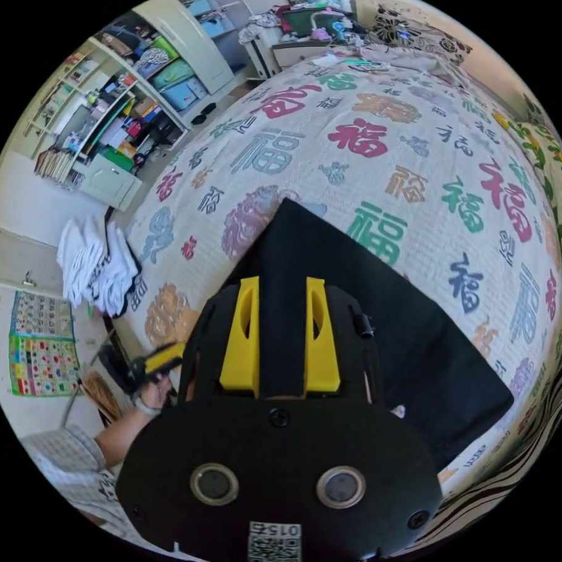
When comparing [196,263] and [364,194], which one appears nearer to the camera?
[364,194]

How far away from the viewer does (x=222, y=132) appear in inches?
14.13

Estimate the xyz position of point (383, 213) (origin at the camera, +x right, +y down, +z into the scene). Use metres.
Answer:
(0.149, -0.098, 0.217)

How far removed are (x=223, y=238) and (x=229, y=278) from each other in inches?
2.99

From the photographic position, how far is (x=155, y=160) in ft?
4.288

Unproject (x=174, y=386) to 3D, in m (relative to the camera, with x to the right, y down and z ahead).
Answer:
(-0.218, 0.215, 0.278)

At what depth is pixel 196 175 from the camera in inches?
13.85

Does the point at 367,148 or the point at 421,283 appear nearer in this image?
the point at 421,283

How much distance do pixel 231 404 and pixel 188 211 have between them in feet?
1.302

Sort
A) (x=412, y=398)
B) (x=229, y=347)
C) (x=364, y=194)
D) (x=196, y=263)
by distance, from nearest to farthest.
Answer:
1. (x=229, y=347)
2. (x=412, y=398)
3. (x=364, y=194)
4. (x=196, y=263)

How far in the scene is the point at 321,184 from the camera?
254 millimetres

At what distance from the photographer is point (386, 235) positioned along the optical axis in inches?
8.33

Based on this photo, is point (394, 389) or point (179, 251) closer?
point (394, 389)

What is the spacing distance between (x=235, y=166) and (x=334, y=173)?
0.667 feet

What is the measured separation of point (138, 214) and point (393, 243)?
2.168ft

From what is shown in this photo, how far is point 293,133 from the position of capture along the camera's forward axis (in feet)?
0.952

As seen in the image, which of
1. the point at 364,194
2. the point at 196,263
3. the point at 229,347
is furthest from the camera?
the point at 196,263

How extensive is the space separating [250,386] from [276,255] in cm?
20.9

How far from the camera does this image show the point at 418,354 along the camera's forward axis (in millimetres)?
173

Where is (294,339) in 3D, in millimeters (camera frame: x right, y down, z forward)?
(19, 78, 227)

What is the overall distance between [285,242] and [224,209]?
0.476 feet

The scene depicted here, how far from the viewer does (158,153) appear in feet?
4.281

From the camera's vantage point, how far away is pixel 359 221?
0.743ft
